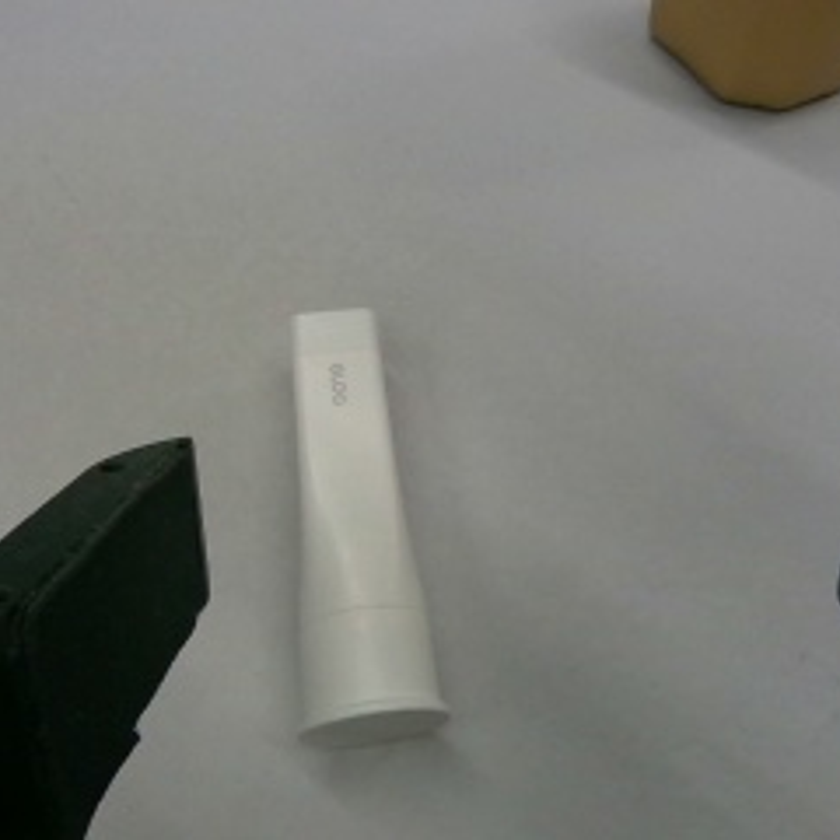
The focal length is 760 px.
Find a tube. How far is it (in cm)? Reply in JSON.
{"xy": [355, 526], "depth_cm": 14.2}
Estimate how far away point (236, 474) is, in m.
0.17
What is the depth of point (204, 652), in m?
0.15
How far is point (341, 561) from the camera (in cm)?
13.9
